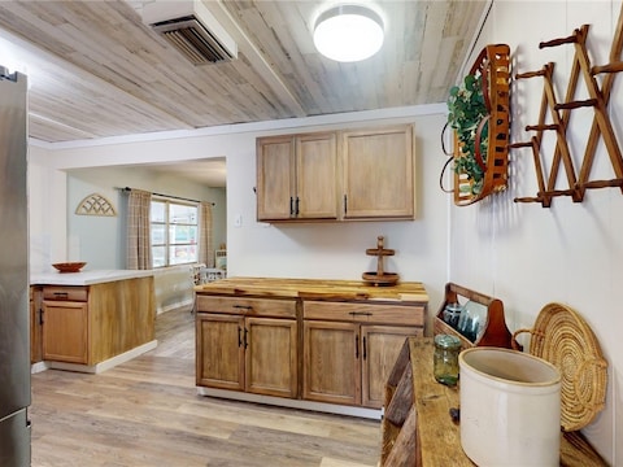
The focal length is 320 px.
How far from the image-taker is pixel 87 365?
10.3ft

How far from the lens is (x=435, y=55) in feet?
6.60

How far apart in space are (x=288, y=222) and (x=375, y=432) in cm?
176

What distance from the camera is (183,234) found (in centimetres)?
640

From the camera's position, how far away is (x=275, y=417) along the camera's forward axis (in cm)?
237

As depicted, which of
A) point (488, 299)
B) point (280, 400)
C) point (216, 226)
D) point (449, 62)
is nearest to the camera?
point (488, 299)

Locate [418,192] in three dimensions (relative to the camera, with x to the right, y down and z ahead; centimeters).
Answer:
(94, -36, 279)

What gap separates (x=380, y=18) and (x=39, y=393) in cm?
377

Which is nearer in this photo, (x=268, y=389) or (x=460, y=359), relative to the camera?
(x=460, y=359)

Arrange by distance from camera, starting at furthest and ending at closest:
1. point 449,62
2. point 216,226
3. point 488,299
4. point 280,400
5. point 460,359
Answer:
point 216,226 > point 280,400 > point 449,62 > point 488,299 > point 460,359

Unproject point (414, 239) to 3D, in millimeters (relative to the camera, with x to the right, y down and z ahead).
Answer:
(913, 52, 2796)

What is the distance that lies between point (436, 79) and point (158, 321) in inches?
196

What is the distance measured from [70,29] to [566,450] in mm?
2687

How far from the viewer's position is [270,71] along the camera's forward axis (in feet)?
7.25

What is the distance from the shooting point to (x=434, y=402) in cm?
95

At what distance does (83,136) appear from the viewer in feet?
12.0

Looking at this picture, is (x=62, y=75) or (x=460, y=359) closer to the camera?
(x=460, y=359)

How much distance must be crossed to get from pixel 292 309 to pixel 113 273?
2.34m

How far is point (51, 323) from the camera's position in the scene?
10.6 feet

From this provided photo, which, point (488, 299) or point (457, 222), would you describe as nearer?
point (488, 299)

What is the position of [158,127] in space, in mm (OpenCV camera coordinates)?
(-1550, -1081, 3345)

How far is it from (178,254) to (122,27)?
4.95 meters

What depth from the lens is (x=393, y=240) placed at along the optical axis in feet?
9.32
